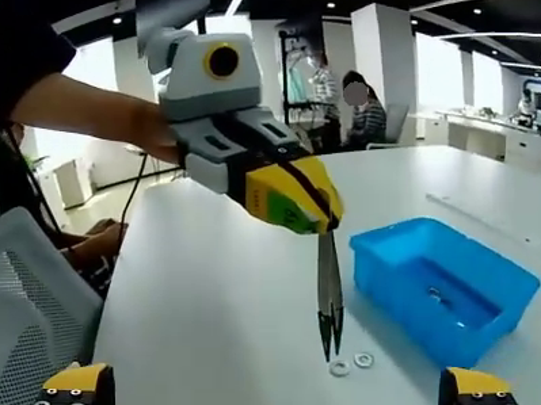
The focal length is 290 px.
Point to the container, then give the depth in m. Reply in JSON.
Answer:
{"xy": [414, 305], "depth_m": 0.194}

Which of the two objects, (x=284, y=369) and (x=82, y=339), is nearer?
(x=284, y=369)

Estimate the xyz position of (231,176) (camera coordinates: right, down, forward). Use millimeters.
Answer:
(-23, -15, 163)

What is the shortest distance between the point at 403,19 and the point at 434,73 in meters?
1.315

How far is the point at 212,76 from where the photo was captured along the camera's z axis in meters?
0.186

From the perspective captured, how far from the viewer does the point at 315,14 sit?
164.6 centimetres

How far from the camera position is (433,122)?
278.9 cm

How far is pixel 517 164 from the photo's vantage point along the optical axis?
177.4 centimetres

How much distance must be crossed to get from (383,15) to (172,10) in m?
3.891

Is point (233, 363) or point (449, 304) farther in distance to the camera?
point (449, 304)

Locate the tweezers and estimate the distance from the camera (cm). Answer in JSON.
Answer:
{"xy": [328, 298], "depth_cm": 14.9}

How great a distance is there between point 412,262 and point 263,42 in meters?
4.571

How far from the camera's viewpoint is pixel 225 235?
1.403 ft

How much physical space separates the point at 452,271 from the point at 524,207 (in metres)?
0.369

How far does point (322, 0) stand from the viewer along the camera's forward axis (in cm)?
356.8

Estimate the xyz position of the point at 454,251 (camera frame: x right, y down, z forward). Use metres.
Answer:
(0.200, 0.047, 0.262)

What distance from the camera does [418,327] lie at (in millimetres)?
189

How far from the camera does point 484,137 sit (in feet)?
8.461
